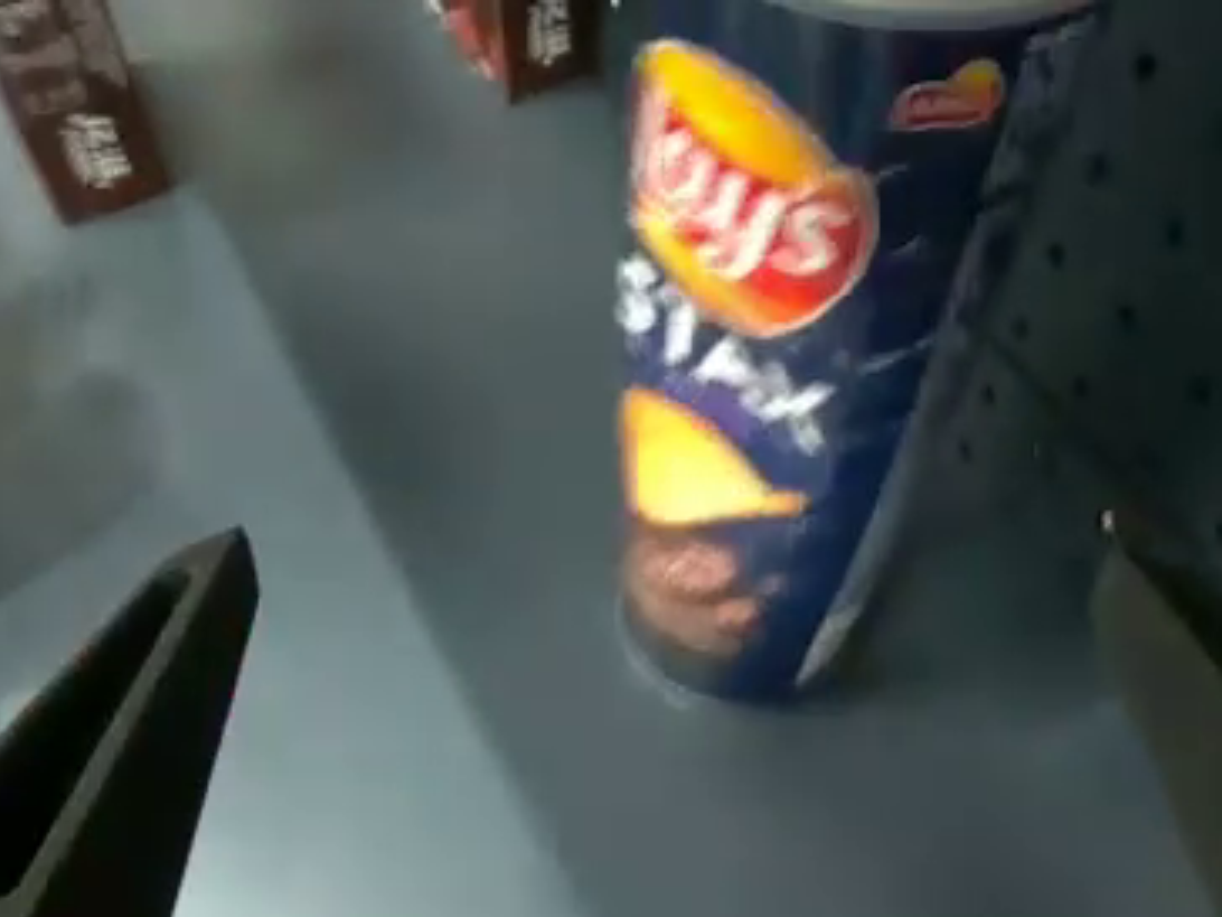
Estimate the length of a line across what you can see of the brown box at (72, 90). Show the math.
Actual size ~ 4.5 cm
Opposite edges: (10, 119), (130, 65)
Size in pixels = sqrt((130 - 10)**2 + (119 - 65)**2) = 132 px
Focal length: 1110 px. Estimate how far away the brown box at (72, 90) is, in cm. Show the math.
Depth = focal length * actual size / size in pixels = 1110 * 4.5 / 132 = 37.8 cm
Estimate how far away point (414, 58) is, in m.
0.482
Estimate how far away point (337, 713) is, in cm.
30.9
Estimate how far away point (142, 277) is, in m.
0.399
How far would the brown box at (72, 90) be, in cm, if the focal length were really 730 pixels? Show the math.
Depth = focal length * actual size / size in pixels = 730 * 4.5 / 132 = 24.9 cm
